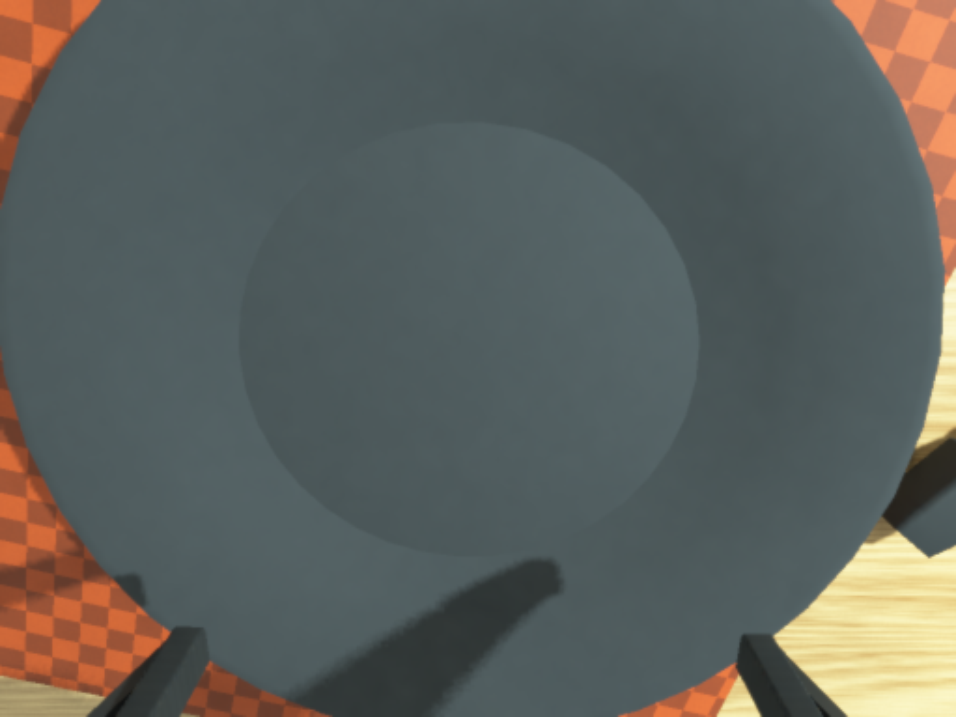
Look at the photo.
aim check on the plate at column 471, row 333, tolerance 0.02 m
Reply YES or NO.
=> NO
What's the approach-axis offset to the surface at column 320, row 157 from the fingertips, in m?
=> It's 0.044 m.
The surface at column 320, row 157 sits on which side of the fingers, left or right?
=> Left.
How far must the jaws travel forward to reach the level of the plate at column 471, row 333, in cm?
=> About 4.6 cm.
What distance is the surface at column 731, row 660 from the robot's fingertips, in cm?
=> The surface at column 731, row 660 is 7.6 cm away.
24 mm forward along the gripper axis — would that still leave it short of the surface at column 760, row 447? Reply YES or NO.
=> YES
